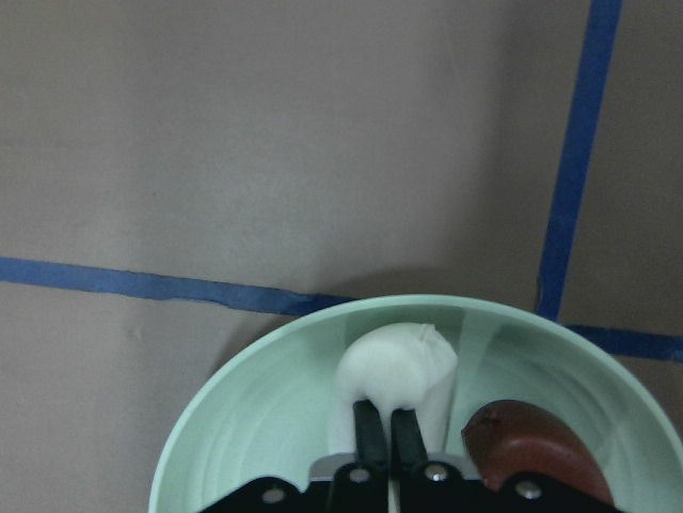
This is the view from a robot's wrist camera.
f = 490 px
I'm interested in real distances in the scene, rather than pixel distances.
1. Any idea how far pixel column 57, row 414 is from pixel column 544, row 331?
7.7 in
2. From where this photo was taken, how far away is pixel column 106, row 103?
7.0 in
3. Ranking pixel column 608, row 201 and pixel column 57, row 414 by distance from the camera, which comes out farther?
pixel column 57, row 414
4. What's the z-distance of pixel column 536, row 299 from the camera?
7.3 in
5. Of pixel column 544, row 331 and pixel column 278, row 391, which sits deeper in the scene?
pixel column 278, row 391
